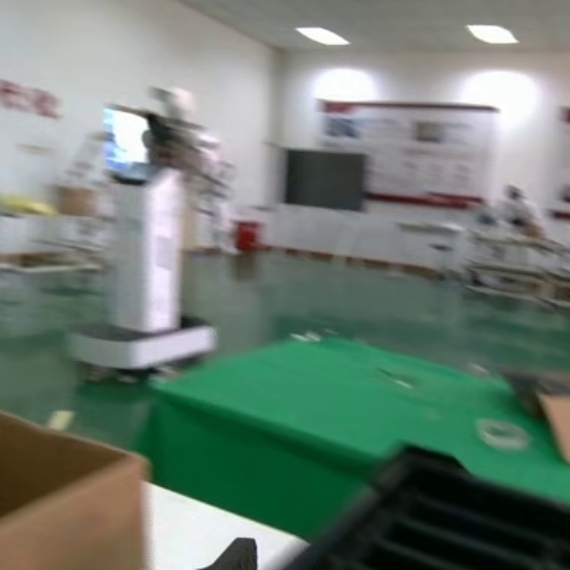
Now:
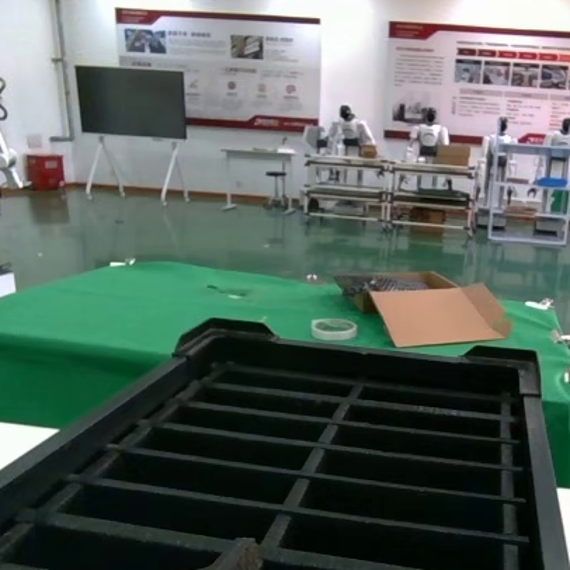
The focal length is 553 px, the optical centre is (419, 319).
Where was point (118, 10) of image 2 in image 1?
[323, 102]
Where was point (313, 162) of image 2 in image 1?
[479, 238]
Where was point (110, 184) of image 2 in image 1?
[297, 249]
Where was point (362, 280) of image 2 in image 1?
[531, 381]
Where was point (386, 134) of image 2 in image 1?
[552, 214]
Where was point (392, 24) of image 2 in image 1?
[565, 110]
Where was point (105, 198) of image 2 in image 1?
[292, 261]
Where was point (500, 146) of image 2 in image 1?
out of view
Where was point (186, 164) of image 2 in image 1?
[362, 235]
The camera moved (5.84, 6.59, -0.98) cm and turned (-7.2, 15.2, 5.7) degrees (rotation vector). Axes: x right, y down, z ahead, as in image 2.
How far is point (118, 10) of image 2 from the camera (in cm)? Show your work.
Match in image 1: (323, 102)
Lens distortion: small
Corrected for the turn = (323, 102) rotated by (7.2, -15.2, -5.7) degrees = (119, 11)
Shift in x = 119 - 118 = 1 px, too small to triangulate
Estimated depth ≈ 653.0 cm
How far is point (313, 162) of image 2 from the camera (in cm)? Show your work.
Match in image 1: (479, 238)
Lens distortion: small
Corrected for the turn = (479, 238) rotated by (7.2, -15.2, -5.7) degrees = (319, 166)
Shift in x = 319 - 313 = 6 px, too small to triangulate
Estimated depth ≈ 641.0 cm
